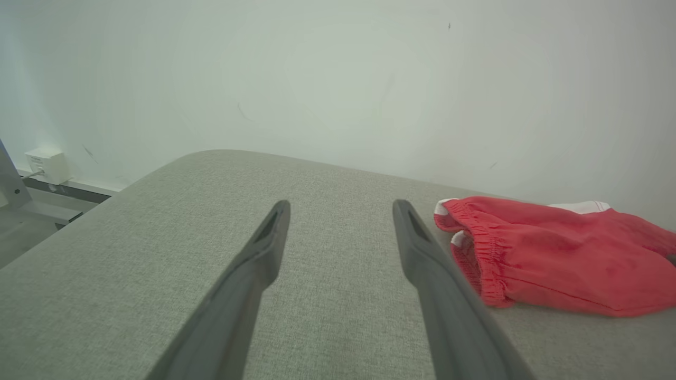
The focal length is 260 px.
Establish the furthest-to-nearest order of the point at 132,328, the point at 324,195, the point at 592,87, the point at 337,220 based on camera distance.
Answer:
1. the point at 592,87
2. the point at 324,195
3. the point at 337,220
4. the point at 132,328

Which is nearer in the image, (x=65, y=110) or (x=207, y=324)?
(x=207, y=324)

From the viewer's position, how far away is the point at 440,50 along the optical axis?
48.1 cm

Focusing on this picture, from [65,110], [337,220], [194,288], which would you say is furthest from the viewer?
[65,110]

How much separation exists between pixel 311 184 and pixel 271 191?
5.6 centimetres

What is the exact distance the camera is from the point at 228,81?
1.820ft

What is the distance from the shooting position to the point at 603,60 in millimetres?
449

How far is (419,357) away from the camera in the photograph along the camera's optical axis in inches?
6.97

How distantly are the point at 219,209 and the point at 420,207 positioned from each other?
25.0cm

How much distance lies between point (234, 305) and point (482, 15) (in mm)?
600

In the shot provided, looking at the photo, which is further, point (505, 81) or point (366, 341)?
point (505, 81)

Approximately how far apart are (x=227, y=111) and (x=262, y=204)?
39.1 centimetres

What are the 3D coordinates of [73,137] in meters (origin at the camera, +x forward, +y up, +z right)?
(0.674, 0.177, -0.745)

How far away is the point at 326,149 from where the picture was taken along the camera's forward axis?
601 mm

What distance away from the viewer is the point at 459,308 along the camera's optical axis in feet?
0.208

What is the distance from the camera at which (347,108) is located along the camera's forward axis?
1.814 feet

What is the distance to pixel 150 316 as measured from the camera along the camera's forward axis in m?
0.180

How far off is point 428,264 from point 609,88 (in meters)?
0.682

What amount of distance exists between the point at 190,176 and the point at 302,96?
0.304 m

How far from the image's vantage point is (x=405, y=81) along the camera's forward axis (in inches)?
20.23

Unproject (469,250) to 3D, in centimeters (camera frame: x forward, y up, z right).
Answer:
(25.1, -5.0, 13.0)

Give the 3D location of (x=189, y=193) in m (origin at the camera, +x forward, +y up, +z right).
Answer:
(0.316, 0.008, -0.186)

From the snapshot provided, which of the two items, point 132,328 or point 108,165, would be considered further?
point 108,165
